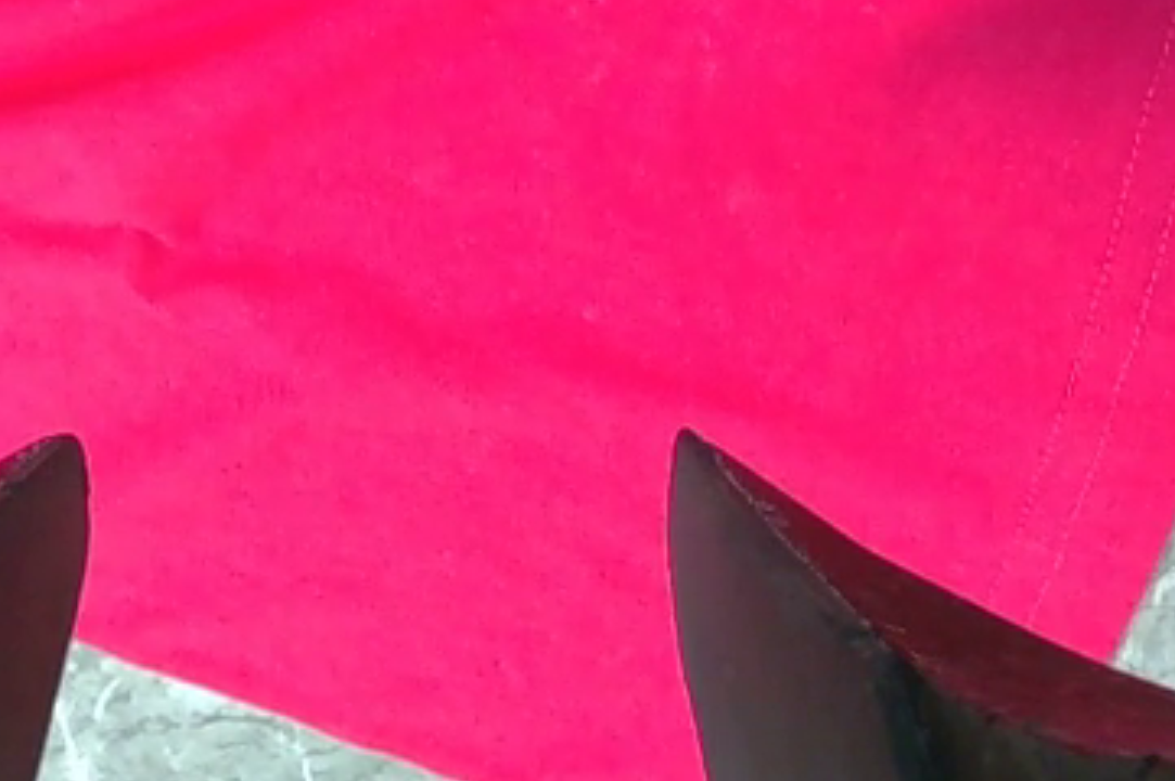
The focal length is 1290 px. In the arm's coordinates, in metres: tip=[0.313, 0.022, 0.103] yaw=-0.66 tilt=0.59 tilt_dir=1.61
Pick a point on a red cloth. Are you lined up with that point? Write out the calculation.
Red cloth: at (372, 34)
Going straight down, the gripper lands at: (598, 208)
Gap right in the picture ≈ -0.042 m
Gap up in the picture ≈ 0.027 m
Picture right, in the arm's axes = (cos(yaw), sin(yaw)) = (cos(-0.66), sin(-0.66)) = (0.790, -0.613)
Picture up, in the arm's axes = (-sin(yaw), cos(yaw)) = (0.613, 0.790)
Move = gap right × picture right + gap up × picture up = -0.042 × (0.790, -0.613) + 0.027 × (0.613, 0.790) = (-0.017, 0.047) m
Goal = tip + move = (0.313, 0.022) + (-0.017, 0.047) = (0.296, 0.069) m
Distance to move = √((-0.017)² + 0.047²) = 0.050 m
Lined up (within 0.02 m)? 0.050 ≥ 0.02, so no
